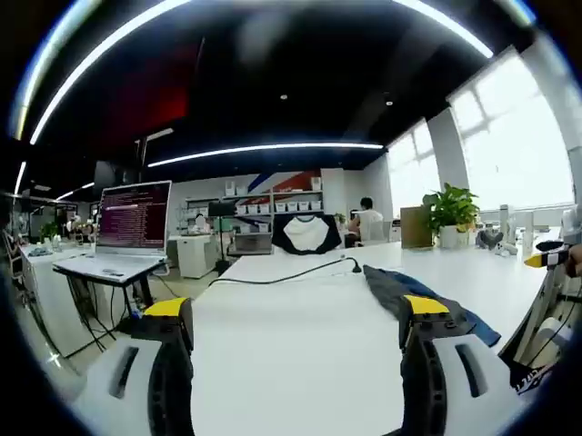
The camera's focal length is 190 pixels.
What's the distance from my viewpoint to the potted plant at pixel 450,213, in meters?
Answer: Roughly 0.791 m
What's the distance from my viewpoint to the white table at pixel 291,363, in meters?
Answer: Roughly 0.217 m
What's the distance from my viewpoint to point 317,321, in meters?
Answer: Roughly 0.348 m
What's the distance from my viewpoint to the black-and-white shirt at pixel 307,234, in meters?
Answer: Roughly 1.331 m
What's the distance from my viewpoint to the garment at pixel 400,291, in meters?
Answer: Roughly 0.392 m
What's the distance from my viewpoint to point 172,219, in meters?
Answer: Roughly 5.315 m
